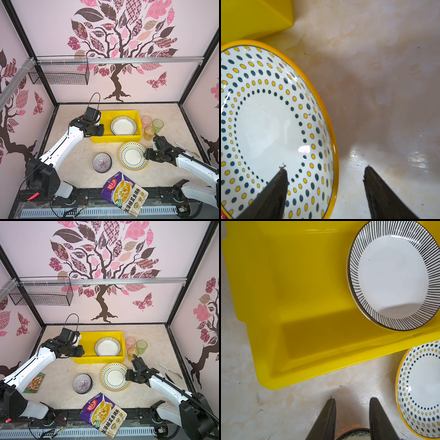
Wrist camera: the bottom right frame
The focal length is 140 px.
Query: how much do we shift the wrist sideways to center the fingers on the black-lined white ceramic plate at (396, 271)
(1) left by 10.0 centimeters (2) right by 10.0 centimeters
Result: (2)
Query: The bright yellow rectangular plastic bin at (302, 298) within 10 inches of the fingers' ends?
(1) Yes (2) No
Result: (1)
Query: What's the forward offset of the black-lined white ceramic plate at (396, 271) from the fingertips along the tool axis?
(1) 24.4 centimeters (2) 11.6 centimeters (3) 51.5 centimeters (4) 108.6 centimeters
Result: (1)
